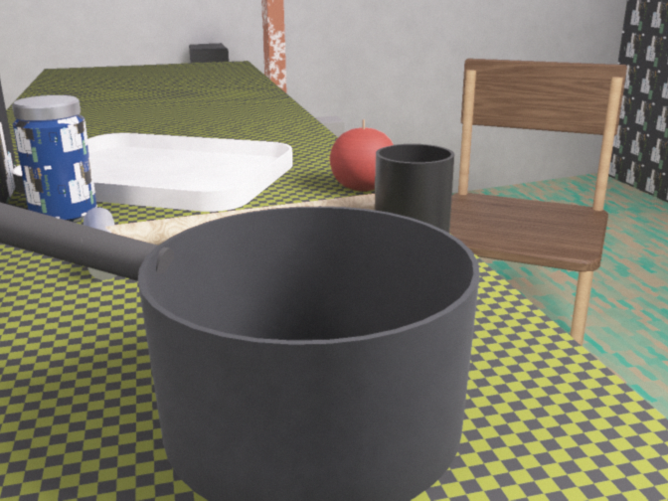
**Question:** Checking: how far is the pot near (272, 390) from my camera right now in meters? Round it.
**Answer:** 0.28

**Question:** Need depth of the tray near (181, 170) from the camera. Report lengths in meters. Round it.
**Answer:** 0.84

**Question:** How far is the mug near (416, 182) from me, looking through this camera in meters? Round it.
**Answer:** 0.57

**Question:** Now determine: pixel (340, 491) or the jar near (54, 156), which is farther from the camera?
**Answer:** jar near (54, 156)

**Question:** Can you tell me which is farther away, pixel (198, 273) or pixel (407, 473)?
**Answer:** pixel (198, 273)

